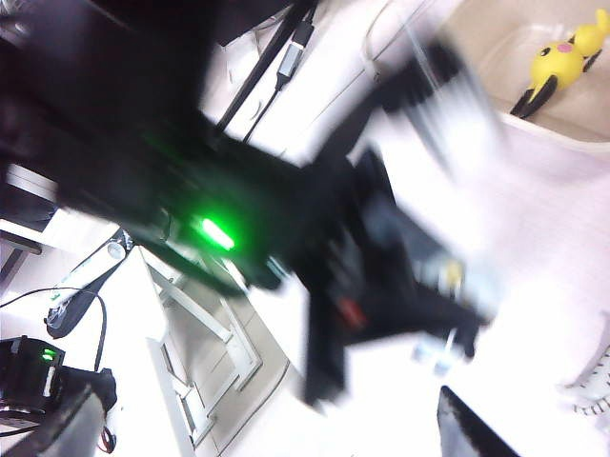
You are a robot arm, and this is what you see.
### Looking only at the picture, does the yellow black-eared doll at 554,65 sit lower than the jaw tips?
no

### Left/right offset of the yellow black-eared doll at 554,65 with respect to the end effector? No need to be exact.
right: 16cm

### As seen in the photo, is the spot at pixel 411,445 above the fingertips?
no

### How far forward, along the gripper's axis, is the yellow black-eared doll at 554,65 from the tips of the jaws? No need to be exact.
approximately 24cm

